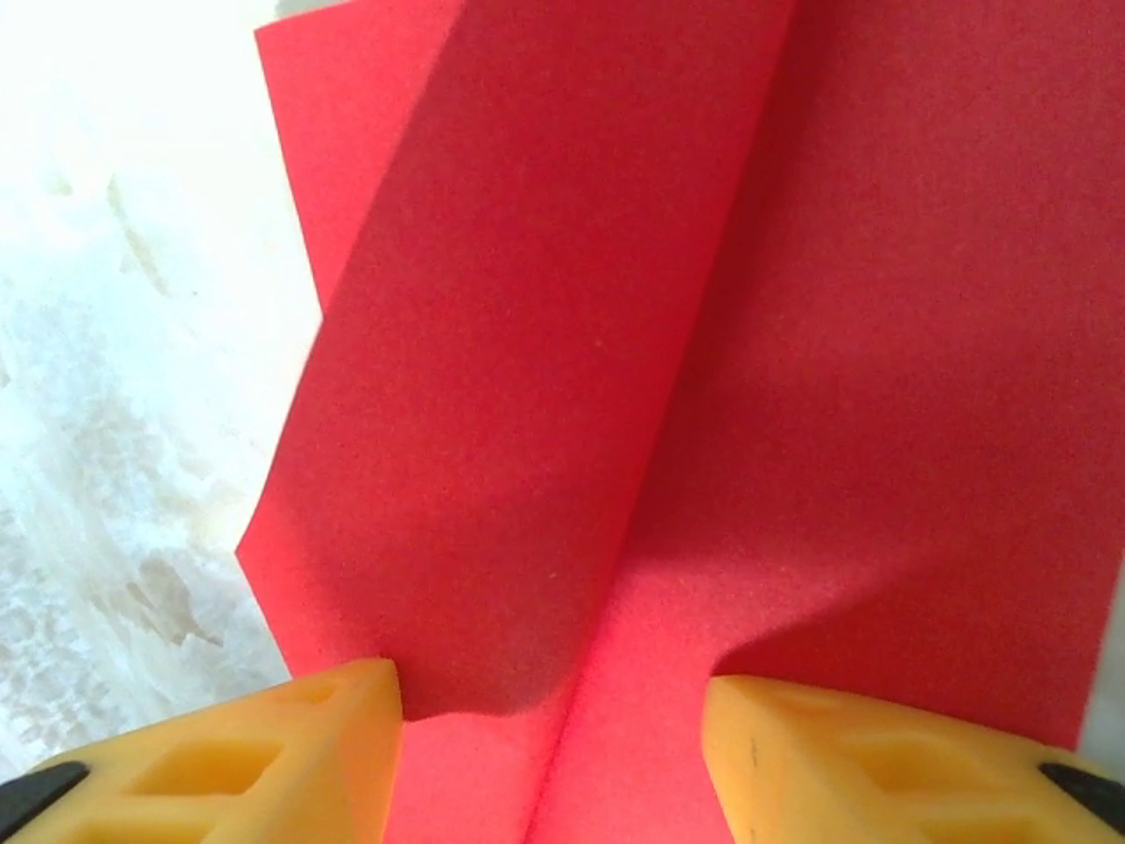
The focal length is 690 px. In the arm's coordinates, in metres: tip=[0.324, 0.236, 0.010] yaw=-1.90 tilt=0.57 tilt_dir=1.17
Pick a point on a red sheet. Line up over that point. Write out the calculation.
Red sheet: pixel (881, 505)
Where the gripper would land: (577, 679)
Error right in the picture ≈ 0.032 m
Error up in the picture ≈ 0.035 m
Picture right, in the arm's axes = (cos(yaw), sin(yaw)) = (cos(-1.90), sin(-1.90)) = (-0.323, -0.946)
Picture up, in the arm's axes = (-sin(yaw), cos(yaw)) = (0.946, -0.323)
Move = error right × picture right + error up × picture up = 0.032 × (-0.323, -0.946) + 0.035 × (0.946, -0.323) = (0.023, -0.042) m
Target = tip + move = (0.324, 0.236) + (0.023, -0.042) = (0.347, 0.194) m
Length of the move = √(0.023² + (-0.042)²) = 0.048 m
Lined up before moving (within 0.02 m)? 0.048 ≥ 0.02, so no
